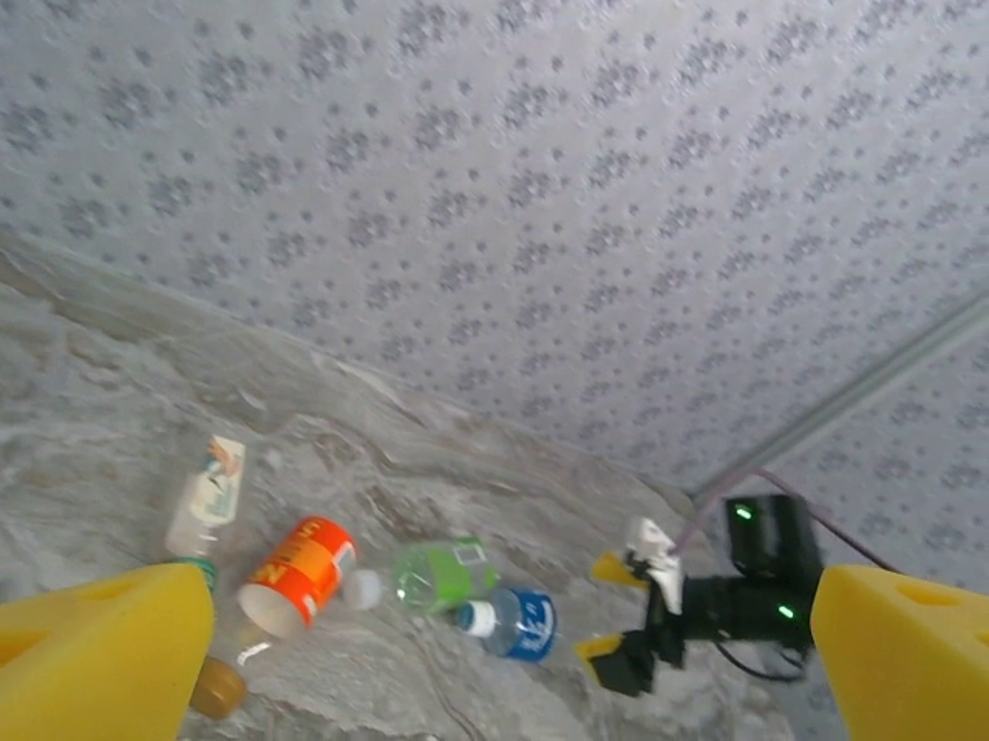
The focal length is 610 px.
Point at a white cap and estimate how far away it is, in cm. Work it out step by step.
Location: (362, 585)
Edges: (358, 569), (365, 609)
Apparent size = √((365 − 358)² + (609 − 569)²) = 41 px
Real size ≈ 3.2 cm
Depth = focal length × real size / apparent size = 610 × 3.2 / 41 = 47.6 cm
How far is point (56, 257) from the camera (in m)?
0.567
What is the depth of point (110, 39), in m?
0.478
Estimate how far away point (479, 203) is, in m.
0.635
